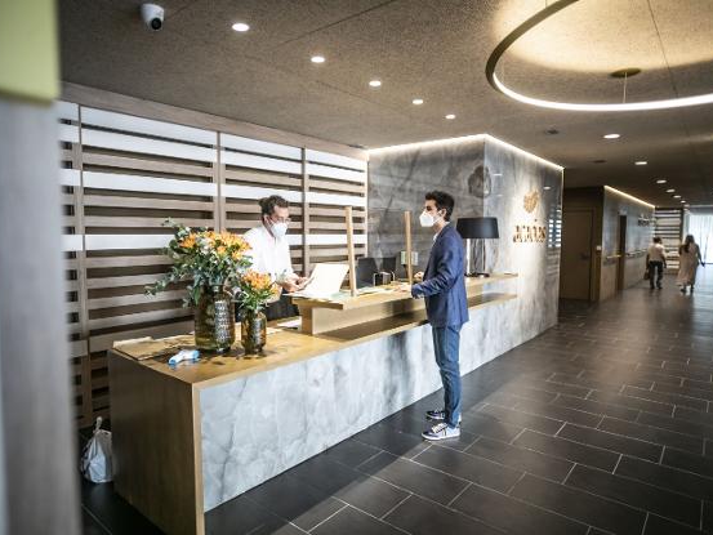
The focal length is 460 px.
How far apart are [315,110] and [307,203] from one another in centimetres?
159

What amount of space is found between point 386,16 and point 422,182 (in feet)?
13.3

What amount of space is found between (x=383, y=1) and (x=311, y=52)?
834mm

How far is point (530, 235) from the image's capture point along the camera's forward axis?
732 centimetres

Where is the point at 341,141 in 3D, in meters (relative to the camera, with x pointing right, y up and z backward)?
(-0.22, 1.77, -6.42)

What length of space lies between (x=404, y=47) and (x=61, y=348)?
10.1ft

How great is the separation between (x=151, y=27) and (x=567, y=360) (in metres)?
5.76

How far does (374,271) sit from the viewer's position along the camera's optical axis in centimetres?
625

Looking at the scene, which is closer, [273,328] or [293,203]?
[273,328]

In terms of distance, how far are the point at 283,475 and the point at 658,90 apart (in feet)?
14.8

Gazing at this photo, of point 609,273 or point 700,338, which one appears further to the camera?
point 609,273

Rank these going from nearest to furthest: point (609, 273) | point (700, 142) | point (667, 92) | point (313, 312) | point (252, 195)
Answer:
point (313, 312)
point (667, 92)
point (252, 195)
point (700, 142)
point (609, 273)

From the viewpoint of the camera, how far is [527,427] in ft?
12.7

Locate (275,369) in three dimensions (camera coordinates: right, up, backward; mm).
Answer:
(-510, -639, -2869)

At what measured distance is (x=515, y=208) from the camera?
6780 mm

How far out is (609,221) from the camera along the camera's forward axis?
473 inches

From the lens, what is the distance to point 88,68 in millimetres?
3449

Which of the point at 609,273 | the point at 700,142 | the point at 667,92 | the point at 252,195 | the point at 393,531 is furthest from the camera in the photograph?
the point at 609,273

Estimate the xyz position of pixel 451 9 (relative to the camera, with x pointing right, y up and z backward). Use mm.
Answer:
(537, 1453, -2595)

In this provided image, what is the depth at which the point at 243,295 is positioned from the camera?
8.90 feet

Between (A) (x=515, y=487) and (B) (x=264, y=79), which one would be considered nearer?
(A) (x=515, y=487)

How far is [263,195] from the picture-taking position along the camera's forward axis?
545 cm

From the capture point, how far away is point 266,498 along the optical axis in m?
2.81
